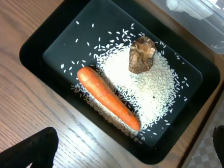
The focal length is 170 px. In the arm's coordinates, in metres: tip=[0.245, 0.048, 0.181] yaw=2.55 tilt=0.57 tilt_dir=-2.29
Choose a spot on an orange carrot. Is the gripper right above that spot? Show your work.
Orange carrot: at (107, 97)
Spot straight below the gripper: (126, 108)
Offset right in the image ≈ -0.031 m
Offset up in the image ≈ 0.019 m
Image right, in the arm's axes = (cos(yaw), sin(yaw)) = (cos(2.55), sin(2.55)) = (-0.830, 0.558)
Image up, in the arm's axes = (-sin(yaw), cos(yaw)) = (-0.558, -0.830)
Move = offset right × image right + offset up × image up = -0.031 × (-0.830, 0.558) + 0.019 × (-0.558, -0.830) = (0.015, -0.033) m
Target = tip + move = (0.245, 0.048) + (0.015, -0.033) = (0.260, 0.015) m
Distance to move = √(0.015² + (-0.033)²) = 0.036 m
Lined up (within 0.02 m)? 0.036 ≥ 0.02, so no
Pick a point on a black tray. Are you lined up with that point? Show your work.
Black tray: at (33, 51)
Spot straight below the gripper: (126, 108)
Offset right in the image ≈ -0.152 m
Offset up in the image ≈ 0.090 m
Image right, in the arm's axes = (cos(yaw), sin(yaw)) = (cos(2.55), sin(2.55)) = (-0.830, 0.558)
Image up, in the arm's axes = (-sin(yaw), cos(yaw)) = (-0.558, -0.830)
Move = offset right × image right + offset up × image up = -0.152 × (-0.830, 0.558) + 0.090 × (-0.558, -0.830) = (0.076, -0.160) m
Target = tip + move = (0.245, 0.048) + (0.076, -0.160) = (0.321, -0.112) m
Distance to move = √(0.076² + (-0.160)²) = 0.177 m
Lined up (within 0.02 m)? 0.177 ≥ 0.02, so no
